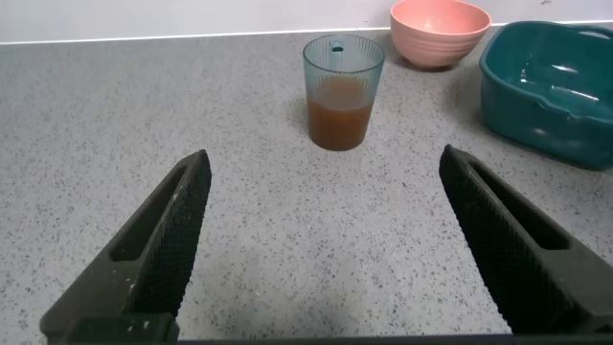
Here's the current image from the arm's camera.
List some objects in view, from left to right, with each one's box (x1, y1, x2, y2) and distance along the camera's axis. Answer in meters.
glass cup: [303, 34, 385, 151]; 0.295 m
pink bowl: [391, 0, 491, 68]; 0.434 m
teal plastic container: [480, 22, 613, 170]; 0.442 m

